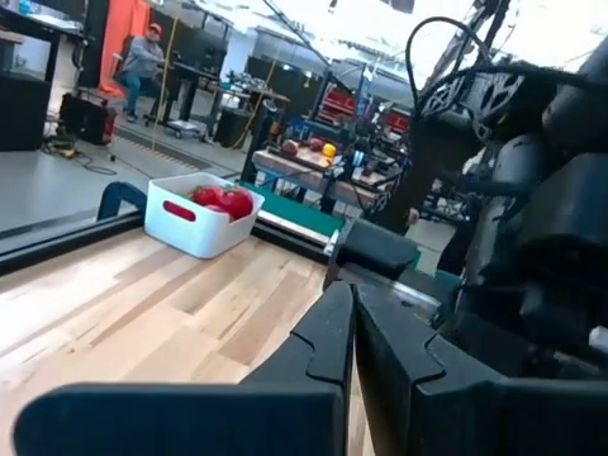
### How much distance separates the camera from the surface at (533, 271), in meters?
0.173 meters

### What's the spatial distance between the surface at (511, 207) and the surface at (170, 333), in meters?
0.368 meters

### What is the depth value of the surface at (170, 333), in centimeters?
44.2 centimeters

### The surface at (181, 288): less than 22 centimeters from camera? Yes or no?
No

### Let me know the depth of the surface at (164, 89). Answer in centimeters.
497.8 centimeters

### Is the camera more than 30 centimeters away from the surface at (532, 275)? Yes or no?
No

